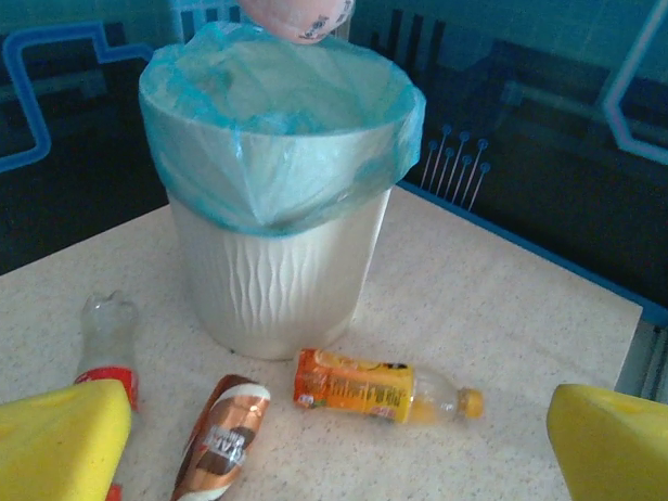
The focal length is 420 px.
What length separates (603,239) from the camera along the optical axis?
27.02 inches

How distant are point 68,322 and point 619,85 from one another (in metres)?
0.798

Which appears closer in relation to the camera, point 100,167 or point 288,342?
point 288,342

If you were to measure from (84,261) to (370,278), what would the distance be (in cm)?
42.1

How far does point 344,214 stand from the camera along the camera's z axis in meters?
0.362

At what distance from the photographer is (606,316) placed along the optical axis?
0.627m

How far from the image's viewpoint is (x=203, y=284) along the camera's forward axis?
17.79 inches

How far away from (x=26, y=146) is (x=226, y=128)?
1.254 feet

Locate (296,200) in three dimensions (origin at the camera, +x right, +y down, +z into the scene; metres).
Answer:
(-0.030, -0.040, 0.338)

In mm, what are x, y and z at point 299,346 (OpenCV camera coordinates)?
(-40, 113, 497)

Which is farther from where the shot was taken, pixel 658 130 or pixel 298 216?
pixel 658 130

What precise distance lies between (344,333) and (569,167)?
452 millimetres

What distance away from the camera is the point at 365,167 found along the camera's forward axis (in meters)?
0.345

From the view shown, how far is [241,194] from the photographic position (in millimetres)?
334

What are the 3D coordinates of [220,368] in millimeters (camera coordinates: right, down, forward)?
(-134, 139, 496)

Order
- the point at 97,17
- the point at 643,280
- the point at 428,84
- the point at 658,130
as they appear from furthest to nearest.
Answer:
the point at 428,84 > the point at 643,280 > the point at 658,130 > the point at 97,17

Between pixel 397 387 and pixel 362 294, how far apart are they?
19.8cm

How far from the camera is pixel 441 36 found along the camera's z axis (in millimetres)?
711

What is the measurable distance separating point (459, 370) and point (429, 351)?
0.137 ft

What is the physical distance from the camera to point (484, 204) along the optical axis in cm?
80.0

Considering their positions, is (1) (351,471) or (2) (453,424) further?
(2) (453,424)

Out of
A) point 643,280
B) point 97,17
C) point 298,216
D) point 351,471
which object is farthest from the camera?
point 643,280

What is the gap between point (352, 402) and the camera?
0.434 meters
